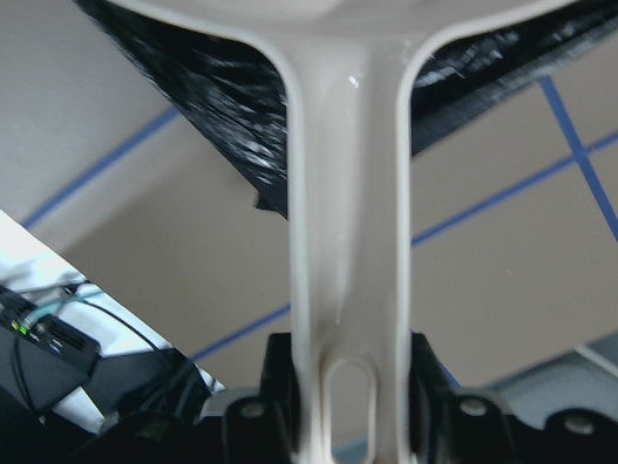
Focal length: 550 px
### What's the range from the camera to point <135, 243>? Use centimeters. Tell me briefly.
Point <135, 243> is at a depth of 54.6 centimeters.

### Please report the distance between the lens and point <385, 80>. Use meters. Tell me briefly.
Point <385, 80> sits 0.150 meters from the camera.

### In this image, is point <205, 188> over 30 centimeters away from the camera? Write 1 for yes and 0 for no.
1

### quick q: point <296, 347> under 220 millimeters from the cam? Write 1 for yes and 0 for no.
1

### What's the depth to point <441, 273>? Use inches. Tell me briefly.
From where the picture was taken, point <441, 273> is about 22.2 inches away.

